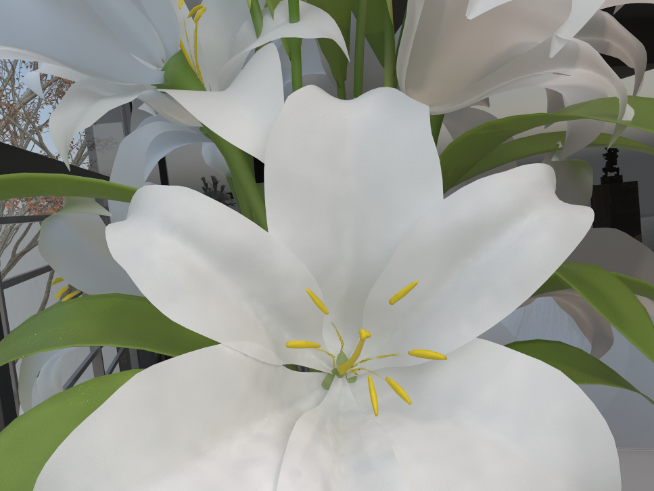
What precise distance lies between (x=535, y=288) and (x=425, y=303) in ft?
0.15

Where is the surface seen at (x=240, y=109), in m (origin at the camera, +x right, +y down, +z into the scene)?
(-0.04, -0.06, 0.27)

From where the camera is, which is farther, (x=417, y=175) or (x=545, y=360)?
(x=545, y=360)

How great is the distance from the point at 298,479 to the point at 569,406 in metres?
0.10

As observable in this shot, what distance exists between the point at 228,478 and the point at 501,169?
1.03 feet

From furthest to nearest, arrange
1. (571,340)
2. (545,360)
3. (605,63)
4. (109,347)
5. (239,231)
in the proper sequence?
(109,347) → (571,340) → (545,360) → (605,63) → (239,231)

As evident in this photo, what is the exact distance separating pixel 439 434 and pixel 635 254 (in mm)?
245

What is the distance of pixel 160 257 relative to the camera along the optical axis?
21cm

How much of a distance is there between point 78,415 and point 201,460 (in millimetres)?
65

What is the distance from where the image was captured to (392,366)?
0.25 metres

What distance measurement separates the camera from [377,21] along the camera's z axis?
1.32ft

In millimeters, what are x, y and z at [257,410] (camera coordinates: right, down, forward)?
(-27, 63, 232)

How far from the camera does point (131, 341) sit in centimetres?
29

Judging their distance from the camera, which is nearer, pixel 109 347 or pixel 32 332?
pixel 32 332

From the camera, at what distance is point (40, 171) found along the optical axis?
1431mm

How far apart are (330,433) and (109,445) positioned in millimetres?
85

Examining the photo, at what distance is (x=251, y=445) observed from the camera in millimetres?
220

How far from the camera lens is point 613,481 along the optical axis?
21 cm

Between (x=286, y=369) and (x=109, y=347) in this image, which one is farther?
(x=109, y=347)

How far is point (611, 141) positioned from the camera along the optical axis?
0.24 m

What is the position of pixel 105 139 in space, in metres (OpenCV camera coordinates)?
(-1.62, -0.77, 4.39)

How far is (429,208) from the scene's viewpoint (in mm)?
237

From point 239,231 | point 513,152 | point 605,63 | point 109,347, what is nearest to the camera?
point 239,231
